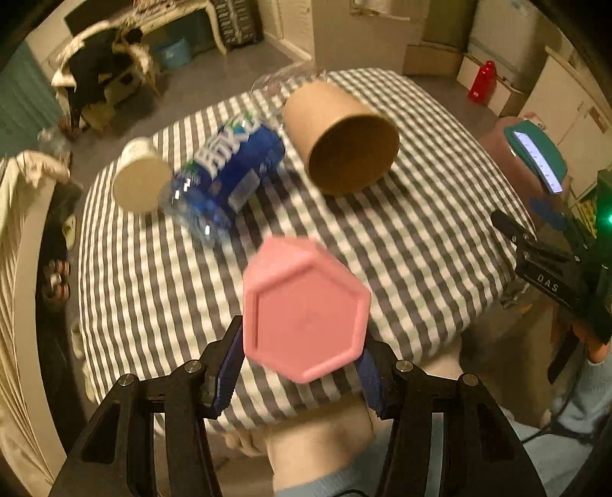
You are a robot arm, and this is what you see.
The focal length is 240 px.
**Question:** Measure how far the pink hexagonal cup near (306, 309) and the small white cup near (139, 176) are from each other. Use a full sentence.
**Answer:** The actual distance between the pink hexagonal cup near (306, 309) and the small white cup near (139, 176) is close to 8.6 inches.

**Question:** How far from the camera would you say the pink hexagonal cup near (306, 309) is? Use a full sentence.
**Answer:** The pink hexagonal cup near (306, 309) is at a depth of 3.2 inches.

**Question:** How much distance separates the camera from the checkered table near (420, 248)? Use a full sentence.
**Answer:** Relative to the camera, the checkered table near (420, 248) sits at a depth of 7.4 inches.

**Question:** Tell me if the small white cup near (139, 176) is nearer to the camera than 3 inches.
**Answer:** No.

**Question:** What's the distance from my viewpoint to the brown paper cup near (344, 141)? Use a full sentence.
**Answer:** The estimated depth of the brown paper cup near (344, 141) from the camera is 8.5 inches.

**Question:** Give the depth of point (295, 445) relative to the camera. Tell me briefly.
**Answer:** Point (295, 445) is at a depth of 8.6 inches.

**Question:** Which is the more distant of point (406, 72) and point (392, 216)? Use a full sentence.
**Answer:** Comparing point (406, 72) with point (392, 216), the object at greater depth is point (406, 72).

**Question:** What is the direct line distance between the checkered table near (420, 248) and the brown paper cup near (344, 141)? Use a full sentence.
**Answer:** distance from the checkered table near (420, 248) to the brown paper cup near (344, 141) is roughly 5.1 inches

